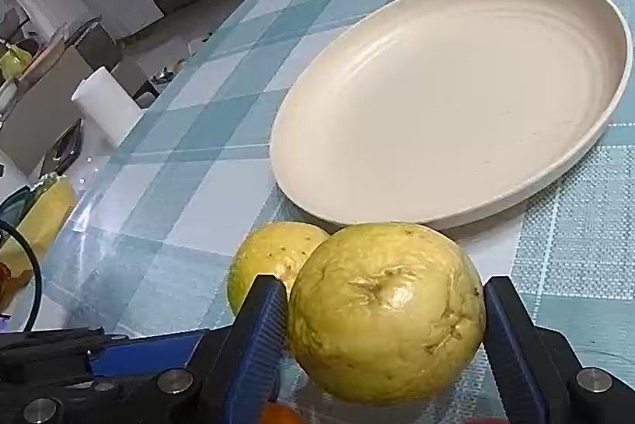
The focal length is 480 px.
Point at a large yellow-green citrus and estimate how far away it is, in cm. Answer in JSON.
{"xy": [388, 306], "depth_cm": 9.8}
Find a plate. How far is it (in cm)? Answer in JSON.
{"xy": [474, 89], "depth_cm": 24.8}
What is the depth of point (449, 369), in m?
0.098
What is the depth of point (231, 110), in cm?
37.3
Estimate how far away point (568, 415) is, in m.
0.066
